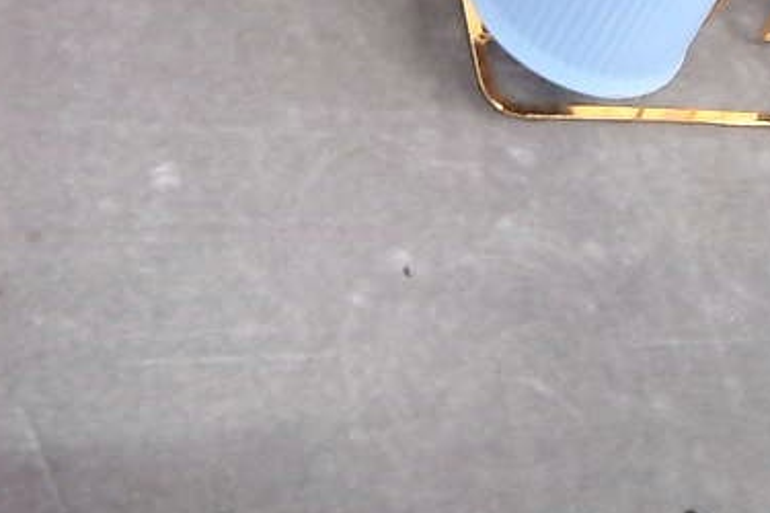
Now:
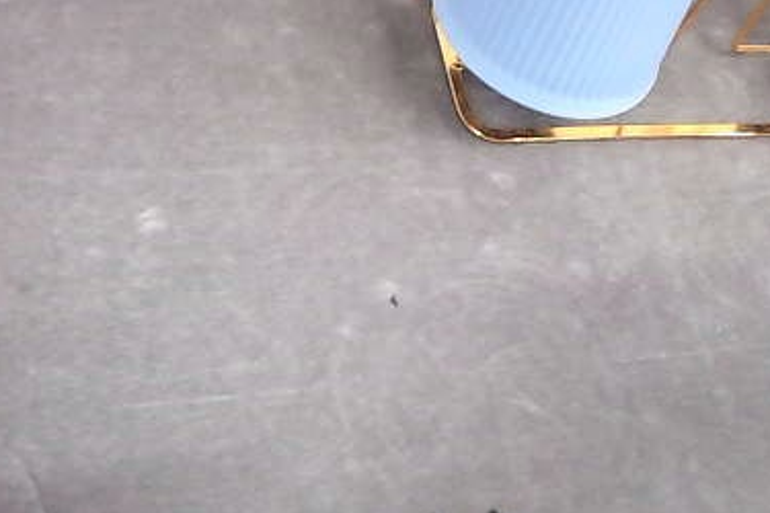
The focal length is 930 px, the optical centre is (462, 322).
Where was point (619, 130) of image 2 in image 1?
[640, 112]
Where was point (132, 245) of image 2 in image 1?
[145, 199]
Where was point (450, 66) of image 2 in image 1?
[475, 37]
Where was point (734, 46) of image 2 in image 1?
[761, 34]
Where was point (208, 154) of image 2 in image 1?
[226, 112]
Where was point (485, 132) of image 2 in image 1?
[506, 106]
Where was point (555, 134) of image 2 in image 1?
[576, 112]
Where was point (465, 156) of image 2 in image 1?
[485, 130]
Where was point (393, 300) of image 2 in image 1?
[406, 271]
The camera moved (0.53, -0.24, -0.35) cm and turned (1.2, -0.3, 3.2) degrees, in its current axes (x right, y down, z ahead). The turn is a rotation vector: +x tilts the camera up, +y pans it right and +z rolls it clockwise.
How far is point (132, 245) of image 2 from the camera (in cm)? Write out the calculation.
In image 1: (145, 199)
Lens distortion: small
Corrected for the turn = (145, 199) rotated by (-1.2, 0.3, -3.2) degrees = (145, 237)
Shift in x = 145 - 132 = 13 px
Pixels from centre = 145 - 462 = -317 px
Depth = (focal length * move right - pixels from centre * move ahead) / shift = (930 * 0.53 - (-317) * (-0.35)) / 13 = (492.9 - 110.95) / 13 = 381.95 / 13 = 29.4 cm
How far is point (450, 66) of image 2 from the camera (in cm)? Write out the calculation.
In image 1: (475, 37)
Lens distortion: small
Corrected for the turn = (475, 37) rotated by (-1.2, 0.3, -3.2) degrees = (464, 58)
Shift in x = 464 - 450 = 14 px
Pixels from centre = 464 - 462 = 2 px
Depth = (focal length * move right - pixels from centre * move ahead) / shift = (930 * 0.53 - 2 * (-0.35)) / 14 = (492.9 - (-0.7)) / 14 = 493.6 / 14 = 35.3 cm
